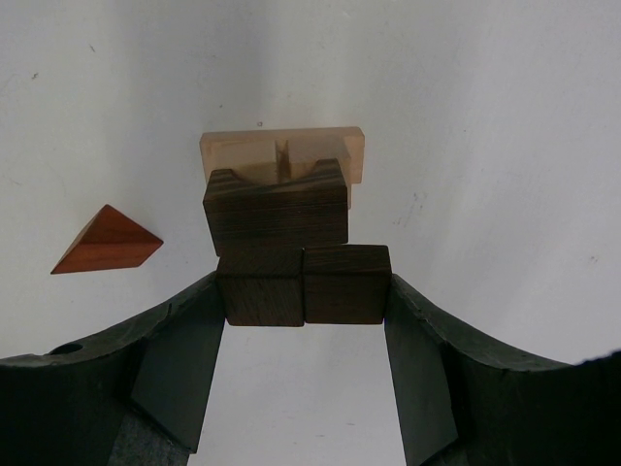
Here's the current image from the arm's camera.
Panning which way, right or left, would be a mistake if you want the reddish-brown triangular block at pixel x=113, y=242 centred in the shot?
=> Right
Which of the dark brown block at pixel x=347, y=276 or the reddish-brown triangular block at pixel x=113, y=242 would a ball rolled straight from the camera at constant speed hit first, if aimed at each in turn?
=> The dark brown block
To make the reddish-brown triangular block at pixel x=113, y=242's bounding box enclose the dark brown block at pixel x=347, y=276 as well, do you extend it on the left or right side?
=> Right
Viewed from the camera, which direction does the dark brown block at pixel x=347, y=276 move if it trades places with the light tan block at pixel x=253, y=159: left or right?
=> Left
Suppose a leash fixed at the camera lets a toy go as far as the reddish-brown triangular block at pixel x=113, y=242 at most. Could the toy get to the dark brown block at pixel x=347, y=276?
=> Yes
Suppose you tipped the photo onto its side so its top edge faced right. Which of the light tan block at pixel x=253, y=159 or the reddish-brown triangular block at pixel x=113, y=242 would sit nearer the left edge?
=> The reddish-brown triangular block
